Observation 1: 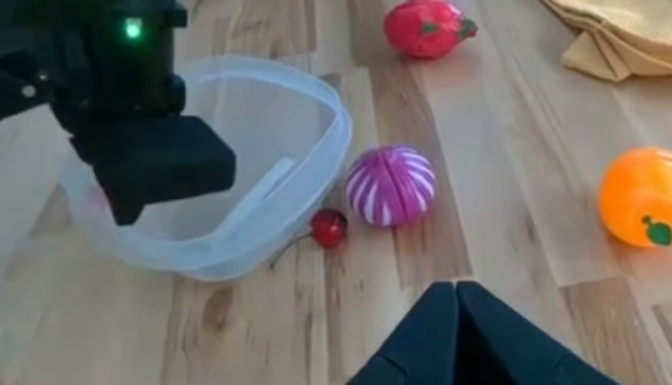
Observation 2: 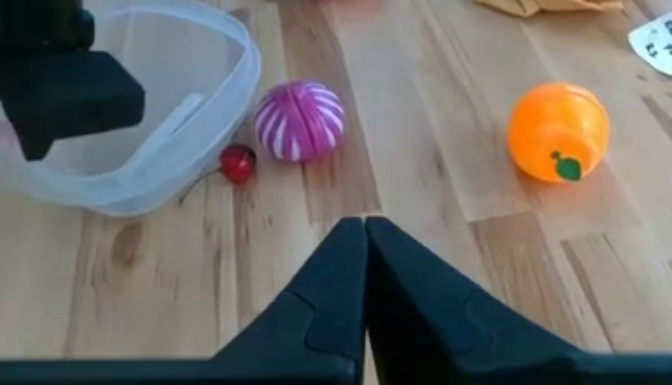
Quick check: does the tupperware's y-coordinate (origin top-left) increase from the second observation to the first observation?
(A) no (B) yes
B
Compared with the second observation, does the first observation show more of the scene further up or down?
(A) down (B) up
B
